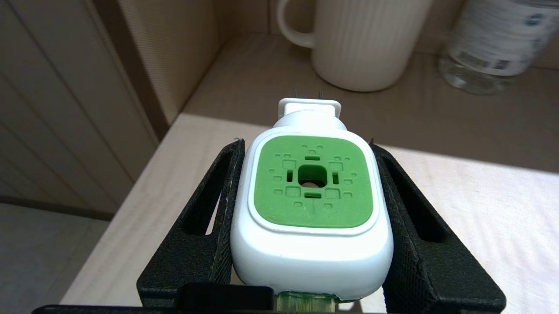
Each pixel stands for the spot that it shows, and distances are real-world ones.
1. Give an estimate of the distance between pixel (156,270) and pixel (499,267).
approx. 7.7 inches
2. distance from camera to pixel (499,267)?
approx. 6.7 inches
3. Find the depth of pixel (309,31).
approx. 12.1 inches
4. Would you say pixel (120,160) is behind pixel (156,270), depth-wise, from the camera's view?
yes
